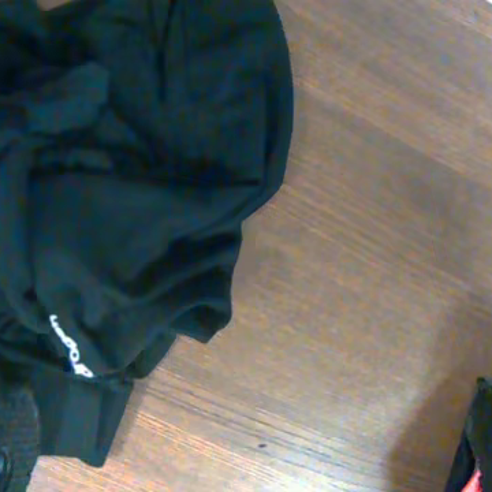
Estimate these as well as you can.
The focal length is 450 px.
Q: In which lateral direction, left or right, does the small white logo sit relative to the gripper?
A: left
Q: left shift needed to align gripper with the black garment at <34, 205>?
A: yes
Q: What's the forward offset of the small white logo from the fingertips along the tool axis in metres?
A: 0.141m
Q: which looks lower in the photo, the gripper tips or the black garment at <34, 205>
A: the gripper tips
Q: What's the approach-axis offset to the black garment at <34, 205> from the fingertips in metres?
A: 0.151m
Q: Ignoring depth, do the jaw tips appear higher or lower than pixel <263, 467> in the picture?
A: higher
